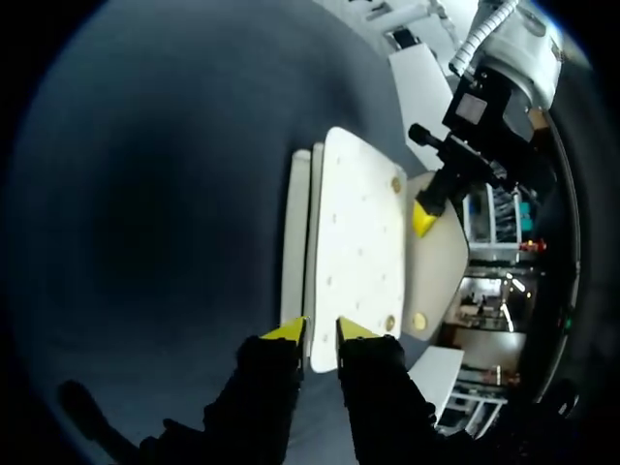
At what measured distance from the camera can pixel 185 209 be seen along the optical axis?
4.82 inches

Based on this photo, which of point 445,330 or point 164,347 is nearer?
point 164,347

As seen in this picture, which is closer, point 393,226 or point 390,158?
point 393,226

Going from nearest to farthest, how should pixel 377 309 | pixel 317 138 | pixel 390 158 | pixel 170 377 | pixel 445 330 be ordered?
pixel 170 377, pixel 377 309, pixel 317 138, pixel 390 158, pixel 445 330

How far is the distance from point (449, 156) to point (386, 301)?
153 mm

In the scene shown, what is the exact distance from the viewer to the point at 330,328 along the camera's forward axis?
0.479ft

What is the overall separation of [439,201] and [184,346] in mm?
257

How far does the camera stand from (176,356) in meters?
0.108

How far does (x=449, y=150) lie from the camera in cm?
13.7

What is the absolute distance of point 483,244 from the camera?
1.666 meters

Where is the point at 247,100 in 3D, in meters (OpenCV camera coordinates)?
(-0.068, -0.131, 0.151)

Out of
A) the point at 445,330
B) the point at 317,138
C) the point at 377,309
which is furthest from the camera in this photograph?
the point at 445,330

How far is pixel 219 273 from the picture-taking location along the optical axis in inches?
5.56

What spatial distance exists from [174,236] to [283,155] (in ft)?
0.398

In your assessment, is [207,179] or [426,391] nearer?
[207,179]

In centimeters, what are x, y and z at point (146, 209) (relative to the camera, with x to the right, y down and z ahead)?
(-11.7, -2.1, 10.1)

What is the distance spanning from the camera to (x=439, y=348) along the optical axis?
576 mm

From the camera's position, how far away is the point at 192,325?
122 mm

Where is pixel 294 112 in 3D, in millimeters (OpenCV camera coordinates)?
(-27, -138, 190)

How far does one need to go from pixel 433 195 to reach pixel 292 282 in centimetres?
15.7

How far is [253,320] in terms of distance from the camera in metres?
0.160

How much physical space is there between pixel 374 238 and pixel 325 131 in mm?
142

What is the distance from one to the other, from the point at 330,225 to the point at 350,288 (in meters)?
0.053
